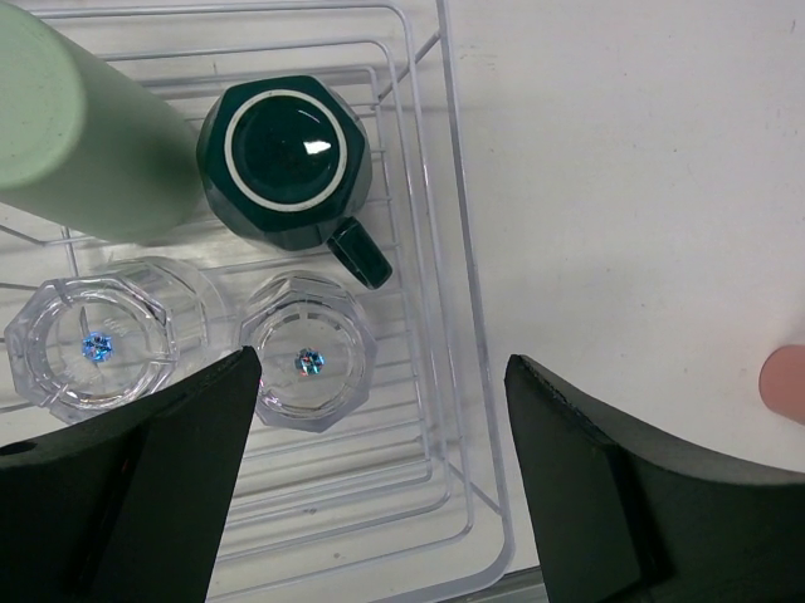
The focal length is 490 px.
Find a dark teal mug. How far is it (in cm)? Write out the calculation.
Pixel: (283, 153)
Edge pixels: (208, 204), (372, 174)
Size in the image = sqrt((372 - 208)^2 + (204 - 174)^2) = 167 px
Real size: about 7.1 cm
Distance from the camera = focal length * real size / size in the image = 490 * 7.1 / 167 = 20.8 cm
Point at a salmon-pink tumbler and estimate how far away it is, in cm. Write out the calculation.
Pixel: (784, 369)
Edge pixels: (782, 347), (782, 415)
Size in the image = 415 - 347 = 68 px
Real size: about 5.5 cm
Distance from the camera = focal length * real size / size in the image = 490 * 5.5 / 68 = 39.6 cm
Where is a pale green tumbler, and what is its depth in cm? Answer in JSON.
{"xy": [98, 156], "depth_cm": 17.5}
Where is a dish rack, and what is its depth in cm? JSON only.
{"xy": [384, 505], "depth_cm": 35.7}
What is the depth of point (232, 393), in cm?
12.8
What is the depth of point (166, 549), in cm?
9.3
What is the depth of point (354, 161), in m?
0.20
